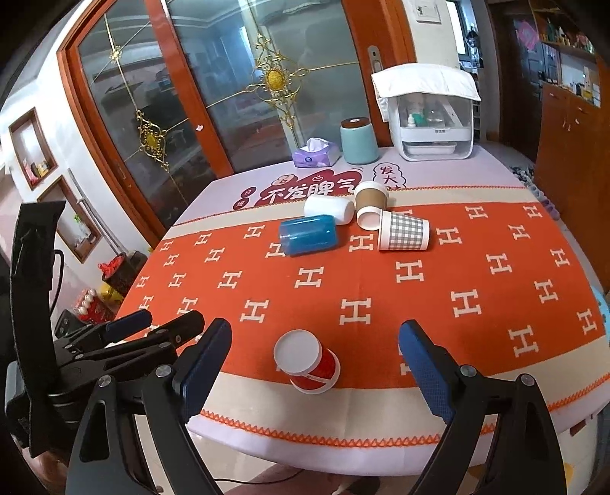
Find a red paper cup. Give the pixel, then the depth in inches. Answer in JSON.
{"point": [309, 364], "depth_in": 9}

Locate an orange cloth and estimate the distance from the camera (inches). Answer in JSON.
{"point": [381, 282], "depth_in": 15}

